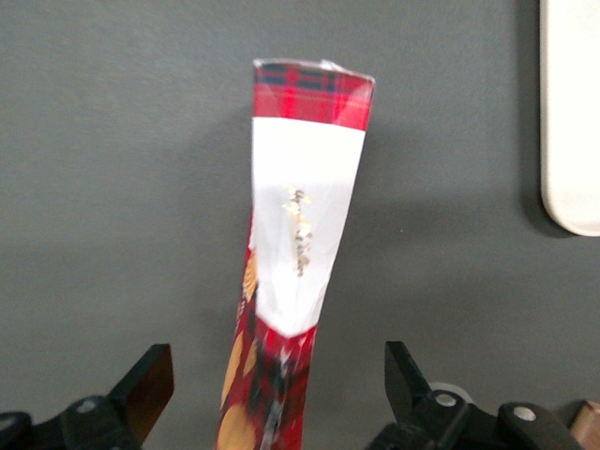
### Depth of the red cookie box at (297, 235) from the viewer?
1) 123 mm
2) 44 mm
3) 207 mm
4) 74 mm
1

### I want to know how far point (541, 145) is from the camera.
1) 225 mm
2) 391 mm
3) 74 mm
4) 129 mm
1

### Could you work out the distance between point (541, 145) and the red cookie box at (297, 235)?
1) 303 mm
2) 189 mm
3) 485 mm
2

